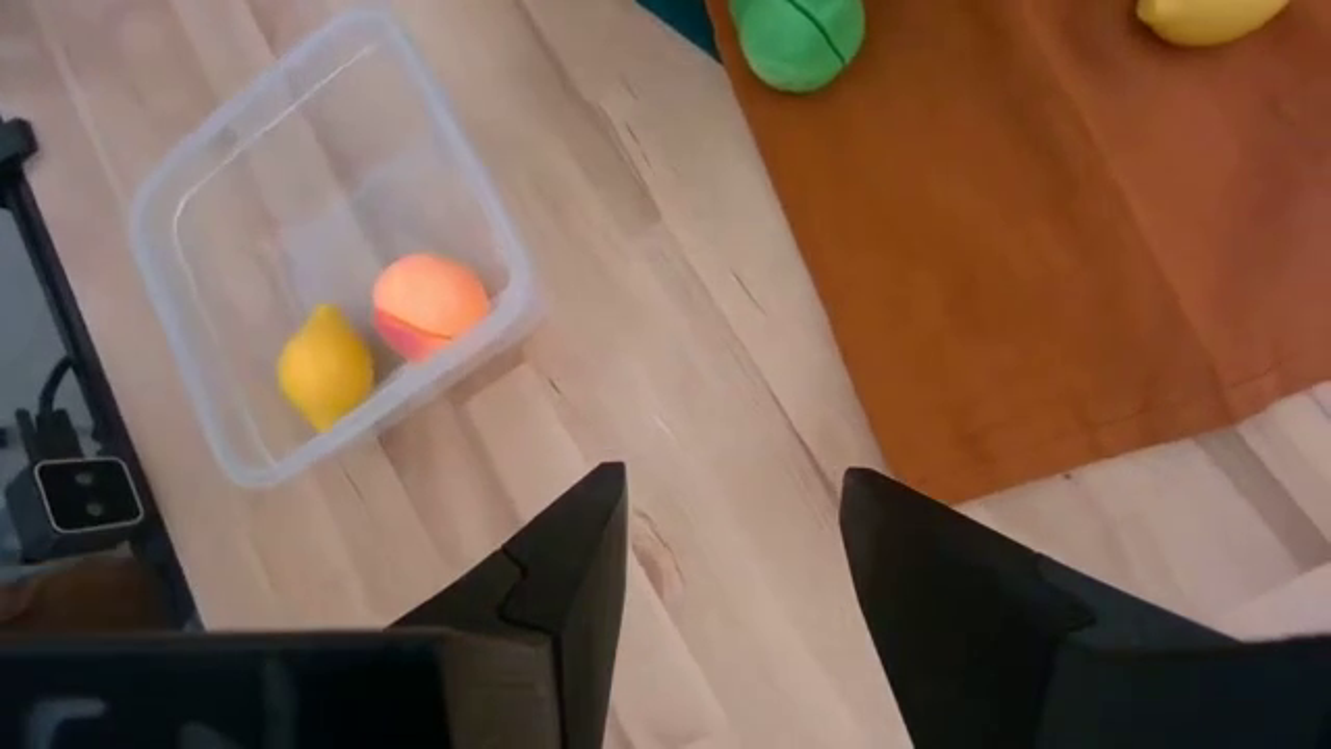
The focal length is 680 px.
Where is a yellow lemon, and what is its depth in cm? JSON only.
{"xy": [325, 363], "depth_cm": 31.9}
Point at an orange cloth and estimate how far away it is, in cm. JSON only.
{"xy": [1051, 177], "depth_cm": 27.0}
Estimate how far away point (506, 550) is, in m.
0.075
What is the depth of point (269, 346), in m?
0.374
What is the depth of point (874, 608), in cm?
9.4
